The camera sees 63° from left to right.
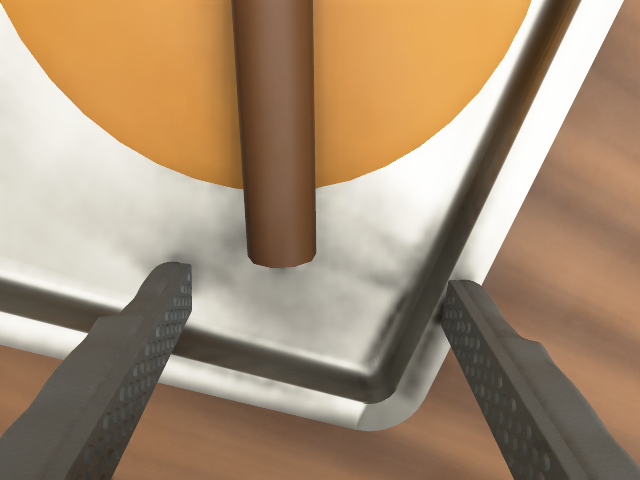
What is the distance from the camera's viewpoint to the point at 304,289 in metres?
0.18

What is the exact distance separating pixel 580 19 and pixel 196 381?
158 mm

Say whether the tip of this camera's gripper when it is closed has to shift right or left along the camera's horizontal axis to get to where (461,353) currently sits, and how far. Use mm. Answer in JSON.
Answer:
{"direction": "right", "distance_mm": 40}

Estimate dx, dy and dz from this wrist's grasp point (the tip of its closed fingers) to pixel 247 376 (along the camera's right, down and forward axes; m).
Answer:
(-0.024, 0.028, 0.005)

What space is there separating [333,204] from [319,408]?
7.1 cm

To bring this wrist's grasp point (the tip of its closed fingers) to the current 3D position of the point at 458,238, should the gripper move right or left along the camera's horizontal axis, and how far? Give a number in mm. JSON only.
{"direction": "right", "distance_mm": 45}

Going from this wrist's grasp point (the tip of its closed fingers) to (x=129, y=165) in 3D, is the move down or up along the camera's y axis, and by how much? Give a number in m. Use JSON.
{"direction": "up", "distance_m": 0.041}

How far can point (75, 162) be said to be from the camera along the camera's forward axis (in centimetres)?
15.8

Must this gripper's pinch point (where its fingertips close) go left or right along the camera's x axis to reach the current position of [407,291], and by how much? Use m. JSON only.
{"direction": "right", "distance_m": 0.031}

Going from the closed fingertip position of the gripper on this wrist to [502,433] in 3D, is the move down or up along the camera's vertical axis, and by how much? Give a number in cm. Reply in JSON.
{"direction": "down", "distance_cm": 2.5}

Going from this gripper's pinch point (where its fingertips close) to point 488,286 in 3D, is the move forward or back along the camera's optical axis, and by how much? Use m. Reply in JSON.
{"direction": "forward", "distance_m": 0.023}

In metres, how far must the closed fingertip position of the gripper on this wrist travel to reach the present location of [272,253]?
0.03

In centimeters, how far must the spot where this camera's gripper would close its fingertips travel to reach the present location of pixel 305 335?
2.6

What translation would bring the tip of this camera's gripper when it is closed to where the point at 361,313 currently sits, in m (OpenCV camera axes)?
(0.015, 0.009, 0.018)

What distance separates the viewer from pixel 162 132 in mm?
146

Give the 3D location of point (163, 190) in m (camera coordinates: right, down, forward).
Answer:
(-0.049, -0.016, 0.164)

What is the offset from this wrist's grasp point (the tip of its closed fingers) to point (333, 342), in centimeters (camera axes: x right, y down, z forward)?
(0.5, 2.0, 2.1)

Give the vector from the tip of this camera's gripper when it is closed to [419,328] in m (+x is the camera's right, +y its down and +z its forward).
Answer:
(0.034, 0.012, 0.008)

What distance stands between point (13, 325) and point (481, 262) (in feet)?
0.48

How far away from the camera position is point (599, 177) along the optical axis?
0.18m
